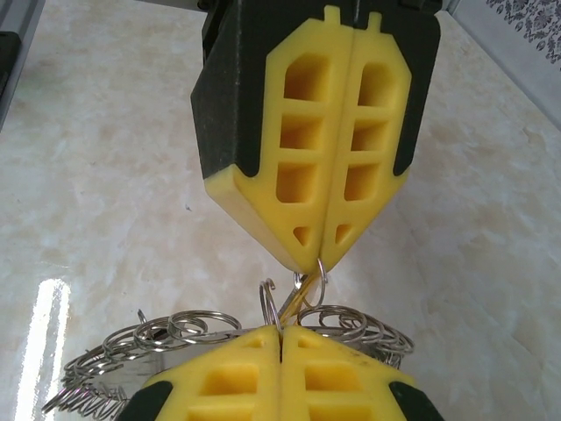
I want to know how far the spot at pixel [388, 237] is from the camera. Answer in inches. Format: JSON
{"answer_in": 13.3}

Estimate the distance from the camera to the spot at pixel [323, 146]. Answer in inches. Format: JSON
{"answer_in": 3.2}

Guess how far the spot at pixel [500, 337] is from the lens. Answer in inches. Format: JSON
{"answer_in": 11.6}

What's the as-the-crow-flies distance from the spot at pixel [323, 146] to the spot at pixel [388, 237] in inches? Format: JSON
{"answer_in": 10.9}

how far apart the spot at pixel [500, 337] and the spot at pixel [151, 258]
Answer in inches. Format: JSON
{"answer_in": 12.1}

